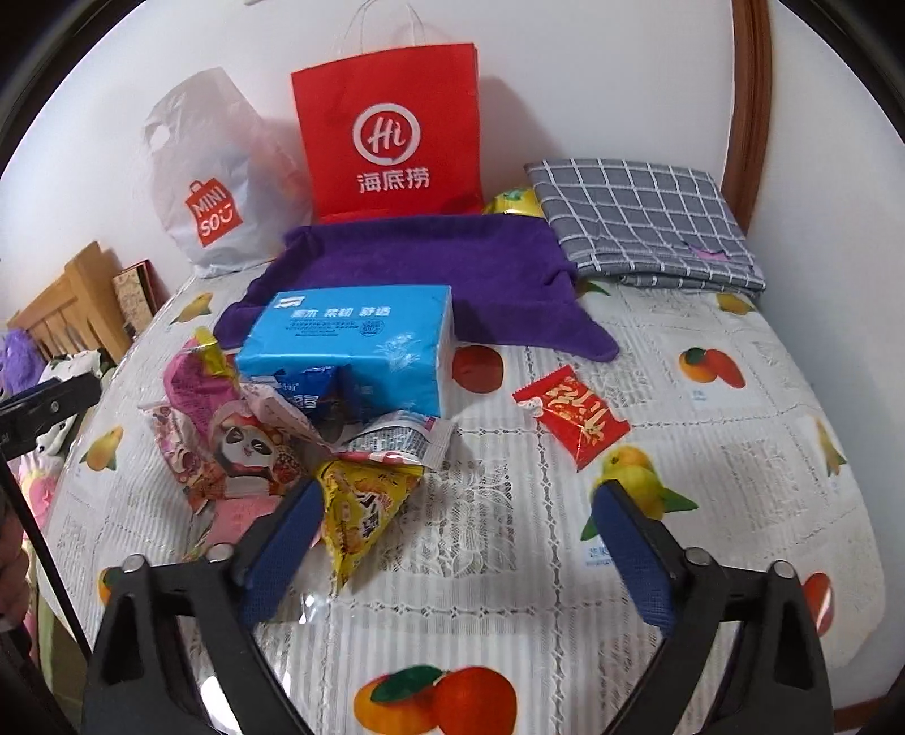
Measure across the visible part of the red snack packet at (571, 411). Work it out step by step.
True span ≈ 3.9 cm
Edge pixels: (550, 431), (593, 392)
Apparent span = √((593 − 550)² + (431 − 392)²) = 58 px
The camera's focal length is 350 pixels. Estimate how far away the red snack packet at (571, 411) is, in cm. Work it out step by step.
Distance from the camera = focal length × true span / apparent span = 350 × 3.9 / 58 = 23.5 cm
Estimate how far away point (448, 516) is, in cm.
19.4
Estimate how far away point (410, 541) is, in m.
0.18
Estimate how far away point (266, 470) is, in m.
0.18
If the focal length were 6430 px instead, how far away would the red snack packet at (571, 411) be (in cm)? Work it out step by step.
Distance from the camera = focal length × true span / apparent span = 6430 × 3.9 / 58 = 432.4 cm
